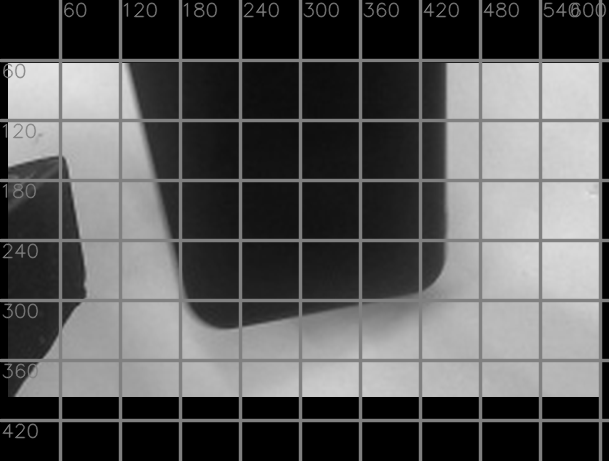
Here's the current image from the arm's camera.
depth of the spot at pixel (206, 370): 8 inches
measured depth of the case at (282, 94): 5 inches
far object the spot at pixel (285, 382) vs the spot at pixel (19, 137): the spot at pixel (19, 137)
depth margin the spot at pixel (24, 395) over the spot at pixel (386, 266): 2 inches
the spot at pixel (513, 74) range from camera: 8 inches
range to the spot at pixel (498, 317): 7 inches
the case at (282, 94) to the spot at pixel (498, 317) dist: 4 inches
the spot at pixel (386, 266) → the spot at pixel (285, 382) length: 2 inches
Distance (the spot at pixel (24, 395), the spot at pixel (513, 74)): 9 inches
